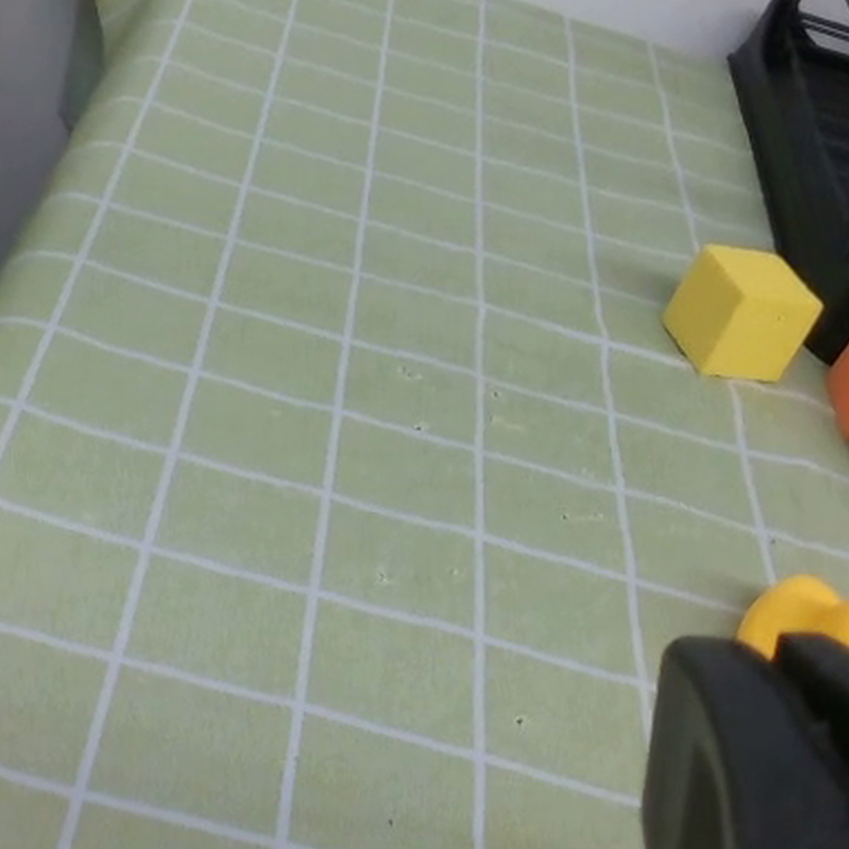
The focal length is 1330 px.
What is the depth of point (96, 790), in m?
0.307
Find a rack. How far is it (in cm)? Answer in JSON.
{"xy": [845, 114], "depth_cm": 67.5}
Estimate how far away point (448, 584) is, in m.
0.385
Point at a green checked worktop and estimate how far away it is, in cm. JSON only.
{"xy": [360, 444], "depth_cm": 42.2}
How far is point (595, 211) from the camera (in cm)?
57.6
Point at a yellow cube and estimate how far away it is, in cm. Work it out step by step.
Position in the image: (741, 313)
Endpoints: (680, 280), (799, 349)
Span in pixels = sqrt((799 - 680)**2 + (349 - 280)**2) = 138 px
Real span ~ 4.9 cm
Depth = focal length * real span / span in pixels = 1330 * 4.9 / 138 = 47.2 cm
